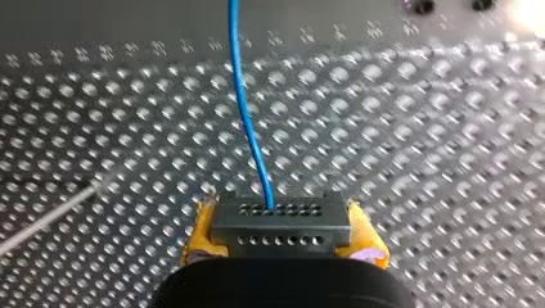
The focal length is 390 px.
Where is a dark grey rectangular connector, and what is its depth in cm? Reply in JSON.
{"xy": [300, 230], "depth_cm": 11.2}
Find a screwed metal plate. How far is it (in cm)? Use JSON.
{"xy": [397, 95], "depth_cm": 24.1}
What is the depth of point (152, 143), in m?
0.29
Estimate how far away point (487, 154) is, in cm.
24.4
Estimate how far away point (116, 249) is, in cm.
33.8
